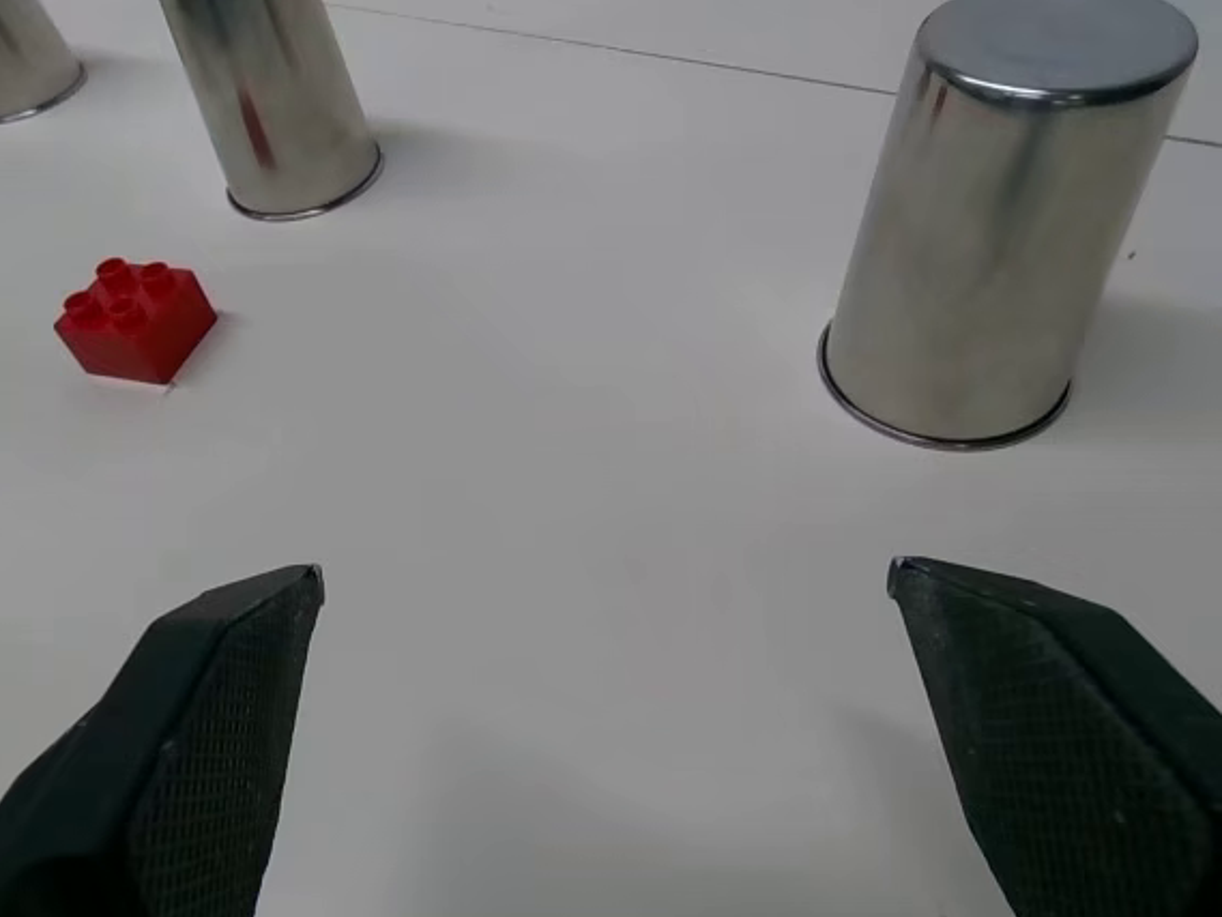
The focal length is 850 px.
the block real width (mm): 35
the block distance from lens (mm): 229
